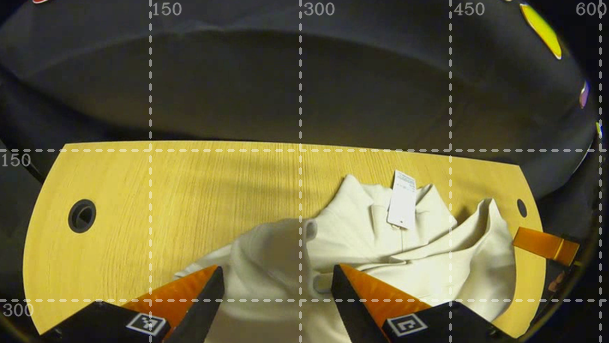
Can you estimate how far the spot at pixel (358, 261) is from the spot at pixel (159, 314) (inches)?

7.2 in

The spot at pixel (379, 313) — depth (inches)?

3.1 in

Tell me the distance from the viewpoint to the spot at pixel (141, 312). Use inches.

2.4 in

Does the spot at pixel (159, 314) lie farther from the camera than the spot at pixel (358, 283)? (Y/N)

N

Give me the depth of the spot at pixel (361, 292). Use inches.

4.0 in

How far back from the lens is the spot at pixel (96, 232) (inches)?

6.0 in

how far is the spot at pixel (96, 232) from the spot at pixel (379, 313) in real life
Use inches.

10.6 in

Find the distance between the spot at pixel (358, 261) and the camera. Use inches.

7.9 in

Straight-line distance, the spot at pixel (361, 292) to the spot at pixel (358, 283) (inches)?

0.5 in

